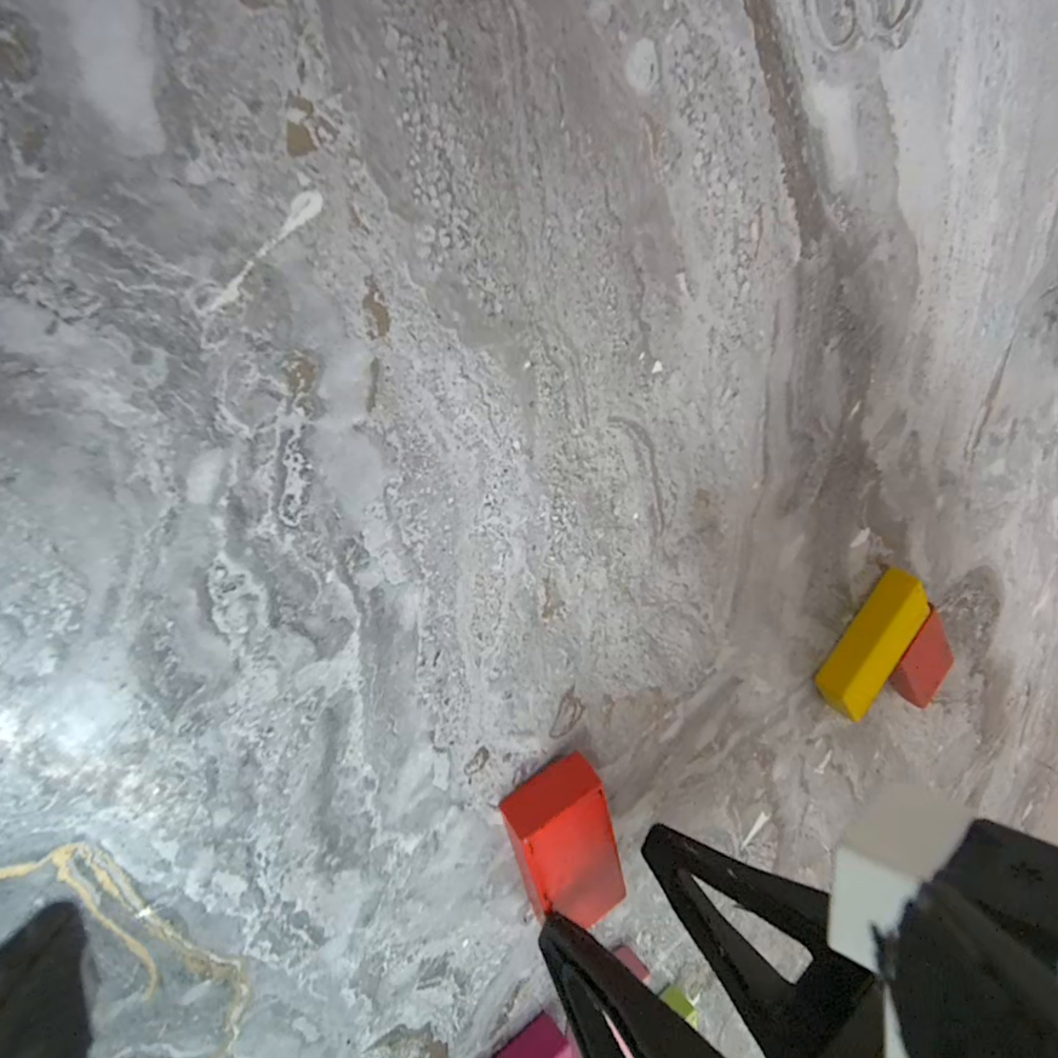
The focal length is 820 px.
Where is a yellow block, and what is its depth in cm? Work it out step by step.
Position in the image: (892, 616)
Opposite edges: (833, 705), (917, 579)
Size in pixels = sqrt((917 - 833)^2 + (705 - 579)^2) = 151 px
True size ≈ 6.1 cm
Depth = focal length * true size / size in pixels = 820 * 6.1 / 151 = 33.1 cm
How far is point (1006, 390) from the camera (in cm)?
36.6
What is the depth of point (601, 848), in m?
0.254
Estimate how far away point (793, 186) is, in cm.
22.7
